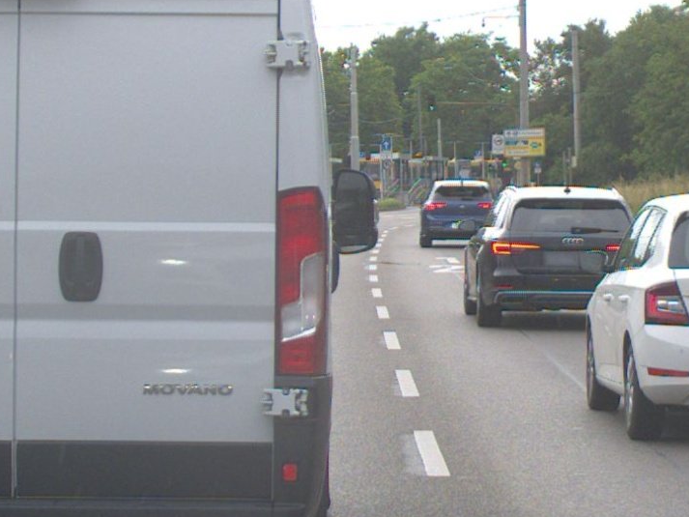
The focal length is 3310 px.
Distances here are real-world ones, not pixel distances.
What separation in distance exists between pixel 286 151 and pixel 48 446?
3.73 ft

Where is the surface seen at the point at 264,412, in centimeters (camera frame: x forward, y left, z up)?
(991, 24, -46)

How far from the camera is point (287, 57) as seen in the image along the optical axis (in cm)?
994

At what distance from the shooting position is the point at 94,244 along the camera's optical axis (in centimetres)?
991

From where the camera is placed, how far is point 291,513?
32.3 feet

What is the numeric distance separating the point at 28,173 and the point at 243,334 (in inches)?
31.6

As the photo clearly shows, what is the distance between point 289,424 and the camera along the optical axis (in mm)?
9904

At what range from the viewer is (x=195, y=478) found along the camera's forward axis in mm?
9899

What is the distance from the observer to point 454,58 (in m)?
9.97

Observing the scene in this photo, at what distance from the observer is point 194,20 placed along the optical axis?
32.6 ft

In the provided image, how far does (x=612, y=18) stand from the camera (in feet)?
220

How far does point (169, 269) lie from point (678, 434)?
30.3 ft

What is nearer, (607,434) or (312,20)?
(312,20)

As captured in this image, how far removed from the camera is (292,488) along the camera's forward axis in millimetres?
9877

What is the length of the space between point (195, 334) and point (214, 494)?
0.48m

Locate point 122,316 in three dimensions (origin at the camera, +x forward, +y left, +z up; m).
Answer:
(9.90, 0.67, -0.17)

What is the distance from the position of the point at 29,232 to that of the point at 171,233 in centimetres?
43

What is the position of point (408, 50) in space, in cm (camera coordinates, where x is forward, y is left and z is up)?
(991, -19, 62)

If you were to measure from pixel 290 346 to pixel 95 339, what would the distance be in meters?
0.59
